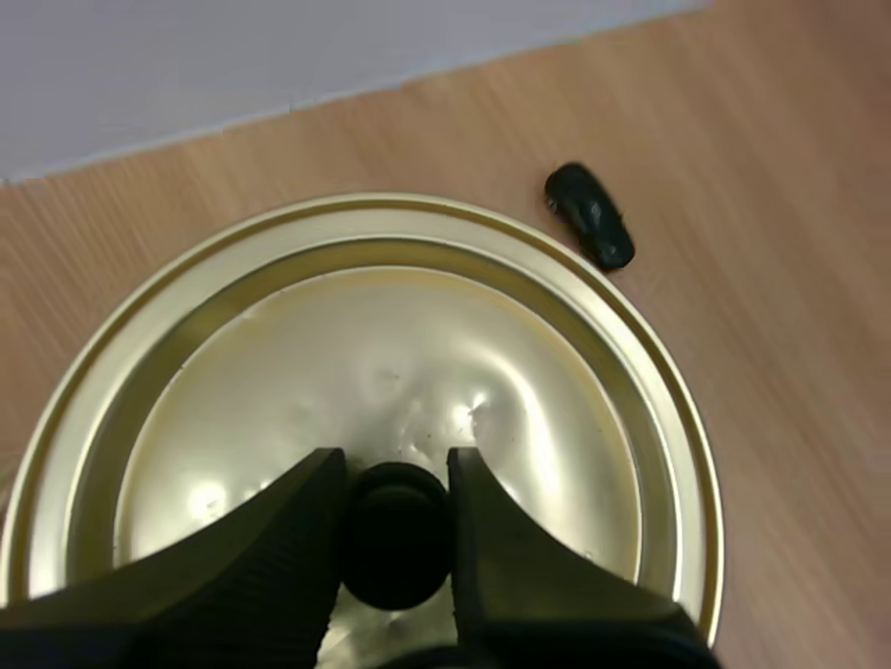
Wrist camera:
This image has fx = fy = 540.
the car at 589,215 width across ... 28 mm.
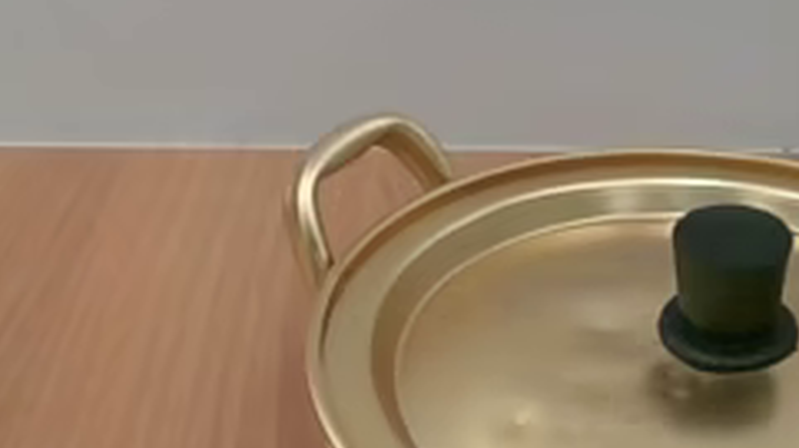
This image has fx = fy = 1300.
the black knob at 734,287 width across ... 20 mm.
